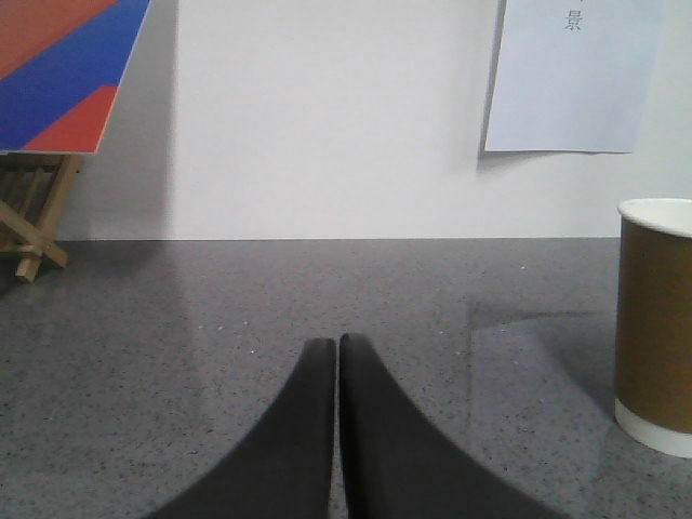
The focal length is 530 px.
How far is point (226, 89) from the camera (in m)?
0.662
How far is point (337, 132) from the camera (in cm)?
67.5
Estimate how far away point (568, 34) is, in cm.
63.1
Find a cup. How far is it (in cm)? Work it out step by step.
Pixel: (655, 323)
Opposite edges: (653, 198), (653, 449)
Apparent size = 449 - 198 = 251 px
True size ≈ 14.7 cm
Distance = focal length × true size / apparent size = 530 × 14.7 / 251 = 31.0 cm
